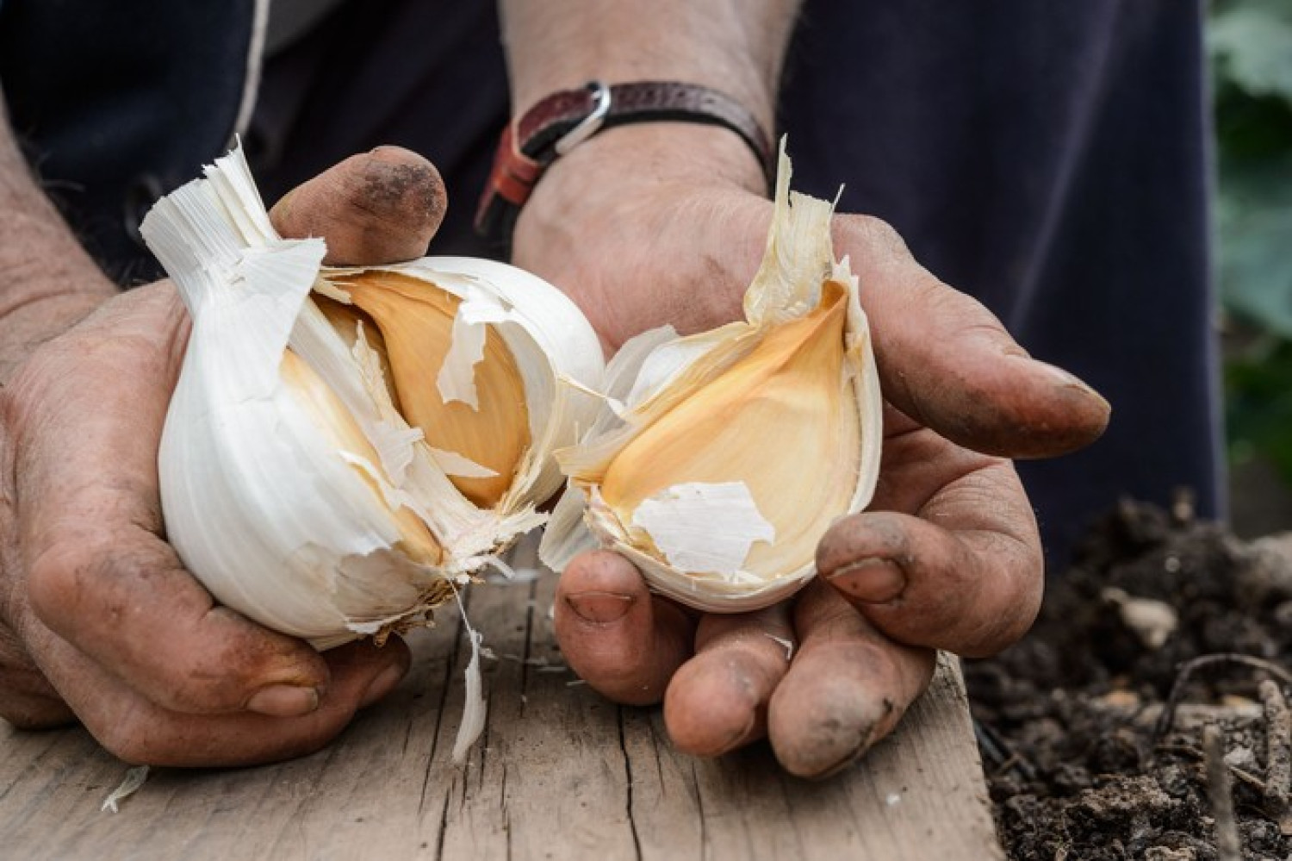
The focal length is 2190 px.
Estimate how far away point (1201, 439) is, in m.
0.71
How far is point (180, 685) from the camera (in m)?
0.37
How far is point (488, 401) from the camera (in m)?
0.41
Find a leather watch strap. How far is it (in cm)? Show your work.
Pixel: (584, 123)
Edges: (491, 172), (734, 100)
Size in pixels = √((734 − 491)² + (172 − 100)²) = 253 px
Actual size ≈ 6.5 cm
Depth = focal length × actual size / size in pixels = 2190 × 6.5 / 253 = 56.3 cm
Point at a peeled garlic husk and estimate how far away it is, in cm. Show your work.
Pixel: (354, 418)
Edges: (145, 235), (532, 527)
Size in pixels = √((532 − 145)² + (527 − 235)²) = 485 px
Actual size ≈ 8.8 cm
Depth = focal length × actual size / size in pixels = 2190 × 8.8 / 485 = 39.7 cm
